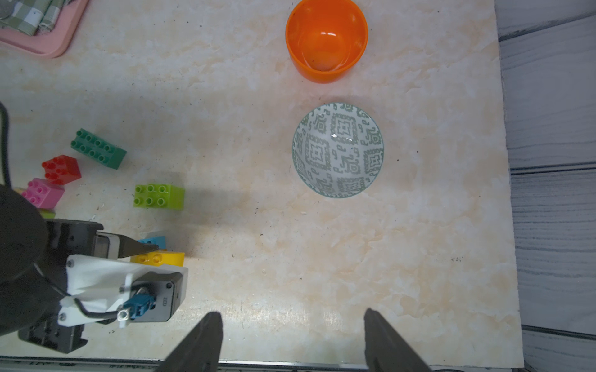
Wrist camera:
**Estimate the camera's range to the green-patterned bowl located at <337, 149>. Tell me briefly.**
About 11.9 inches from the camera.

**Which lies at the greater depth: the spot at pixel <133, 302> or the spot at pixel <526, 259>? Answer in a sentence.**
It's the spot at pixel <526, 259>.

**Estimate the distance between the camera and the spot at pixel <336, 304>. Tell me briefly.**
11.8 inches, roughly.

**How far is the spot at pixel <526, 136> from me, looking through this camera? Answer in a sentence.**
It's 12.2 inches away.

**Report the depth value at the spot at pixel <335, 29>. Answer in a sentence.**
The spot at pixel <335, 29> sits about 11.7 inches away.

**What depth would a depth sensor at the camera report for the spot at pixel <458, 70>? Tell me briefly.**
About 12.7 inches from the camera.

**What depth would a depth sensor at the camera report for the spot at pixel <417, 37>? Answer in a sentence.**
The depth is 12.8 inches.

**What distance is there between the spot at pixel <417, 37> and the green-patterned bowl located at <337, 149>? Tell me briefly.**
approx 8.4 inches

